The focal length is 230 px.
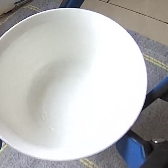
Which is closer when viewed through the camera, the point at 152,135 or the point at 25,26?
the point at 25,26

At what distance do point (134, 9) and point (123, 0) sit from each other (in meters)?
0.03

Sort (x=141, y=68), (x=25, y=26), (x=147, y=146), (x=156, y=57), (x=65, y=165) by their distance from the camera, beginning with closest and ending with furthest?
1. (x=147, y=146)
2. (x=141, y=68)
3. (x=25, y=26)
4. (x=65, y=165)
5. (x=156, y=57)

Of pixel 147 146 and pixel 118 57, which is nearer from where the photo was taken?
pixel 147 146

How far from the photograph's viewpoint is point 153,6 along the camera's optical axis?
0.35 m

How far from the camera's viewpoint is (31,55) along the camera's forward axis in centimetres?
17.4

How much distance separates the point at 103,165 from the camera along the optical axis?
0.722 ft

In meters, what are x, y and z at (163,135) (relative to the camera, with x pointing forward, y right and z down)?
(0.230, 0.084, 0.054)

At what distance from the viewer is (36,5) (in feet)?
1.20

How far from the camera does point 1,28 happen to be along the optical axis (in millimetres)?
353

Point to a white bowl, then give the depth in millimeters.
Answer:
[63, 83], 182 millimeters

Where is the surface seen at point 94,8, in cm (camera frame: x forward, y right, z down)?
(36.1, 1.9, -12.0)

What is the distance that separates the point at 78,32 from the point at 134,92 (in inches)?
2.61

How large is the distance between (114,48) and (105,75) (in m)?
0.02

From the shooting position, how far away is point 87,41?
179 millimetres

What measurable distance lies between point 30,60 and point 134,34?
188 millimetres

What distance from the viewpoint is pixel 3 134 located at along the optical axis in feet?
0.43

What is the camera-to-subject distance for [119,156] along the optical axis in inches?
8.80
